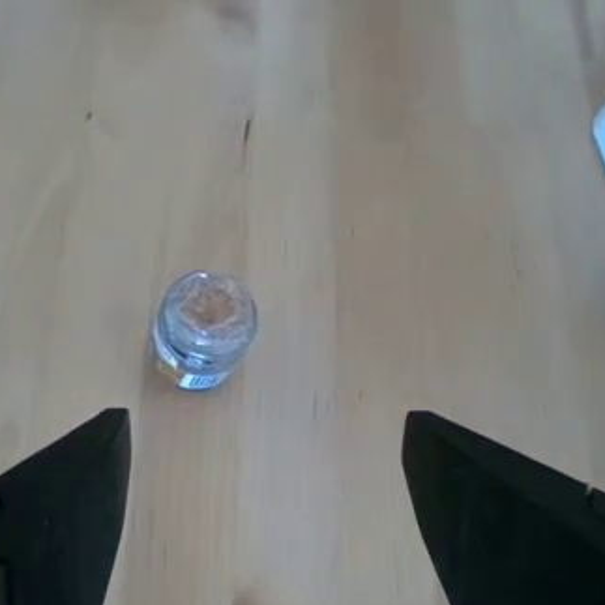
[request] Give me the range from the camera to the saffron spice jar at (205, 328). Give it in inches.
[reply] 9.4 in
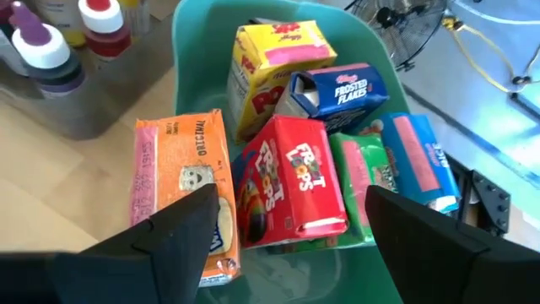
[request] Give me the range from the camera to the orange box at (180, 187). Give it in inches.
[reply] 5.4 in
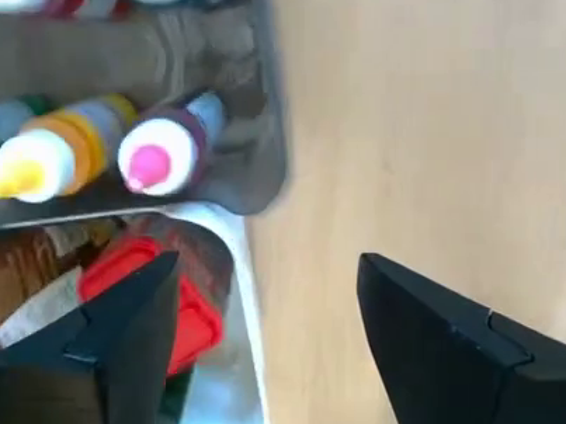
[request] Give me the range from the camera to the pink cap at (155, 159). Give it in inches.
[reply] 6.5 in
